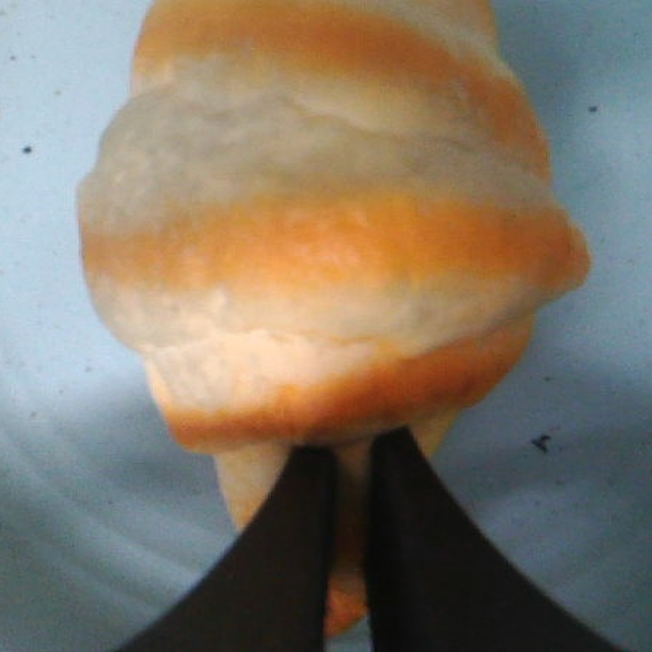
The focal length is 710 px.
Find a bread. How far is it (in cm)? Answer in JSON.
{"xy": [328, 236], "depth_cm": 9.1}
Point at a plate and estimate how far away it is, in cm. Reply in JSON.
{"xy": [641, 466], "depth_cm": 13.8}
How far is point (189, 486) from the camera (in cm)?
14.1
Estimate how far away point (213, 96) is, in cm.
10.2
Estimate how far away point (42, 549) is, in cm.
13.1
